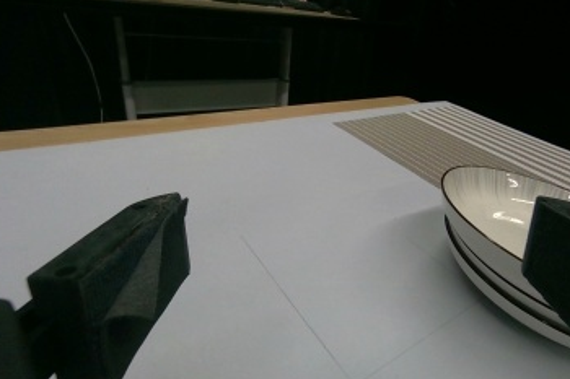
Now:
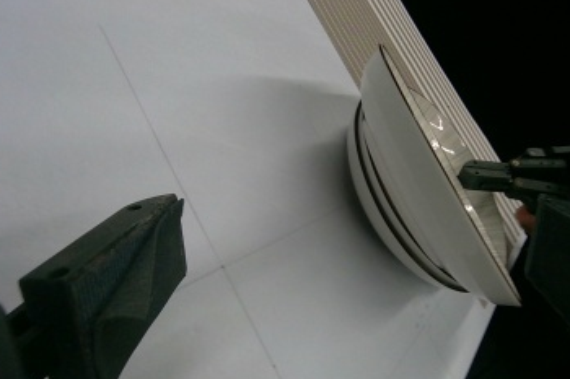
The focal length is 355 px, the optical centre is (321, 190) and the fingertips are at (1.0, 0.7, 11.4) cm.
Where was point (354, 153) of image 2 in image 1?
[455, 251]
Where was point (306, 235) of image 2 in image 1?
[438, 338]
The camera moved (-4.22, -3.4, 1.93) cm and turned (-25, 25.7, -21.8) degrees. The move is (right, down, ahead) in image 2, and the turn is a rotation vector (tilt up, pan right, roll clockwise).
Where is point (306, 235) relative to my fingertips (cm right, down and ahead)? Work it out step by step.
In image 1: (438, 338)
Lens distortion: small
With the camera's turn undone = (438, 338) rotated by (25, -25.7, 21.8) degrees = (244, 175)
Shift in x = 244 - 306 = -62 px
Pixels from centre = 244 - 321 = -77 px
Depth = (focal length · move right - pixels from centre · move ahead) / shift = (355 · (-4.22) - (-77) · 1.93) / (-62) = (-1498.1 - (-148.61)) / (-62) = -1349.49 / (-62) = 21.8 cm
Right of the camera = (x - centre x) · depth / focal length = (306 - 321) · 21.8 / 355 = -0.9 cm
Down from the camera = (y - centre y) · depth / focal length = (235 - 190) · 21.8 / 355 = 2.8 cm
Offset = (right, down, depth) - fingertips = (-0.9, 2.8, 21.8) - (1.0, 0.7, 11.4) = (-1.9, 2.1, 10.4) cm
Between the fingers? no
